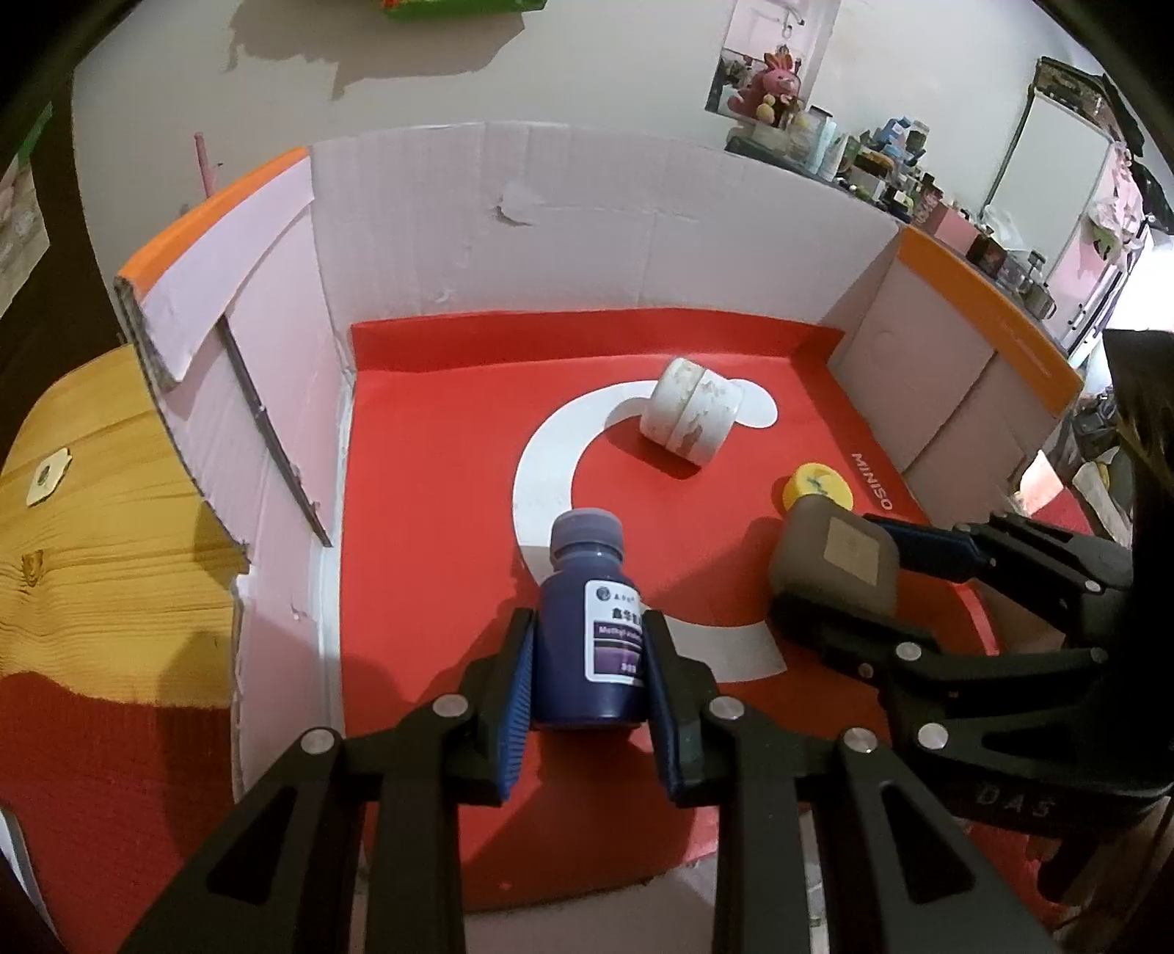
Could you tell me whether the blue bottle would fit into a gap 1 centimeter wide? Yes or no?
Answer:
No.
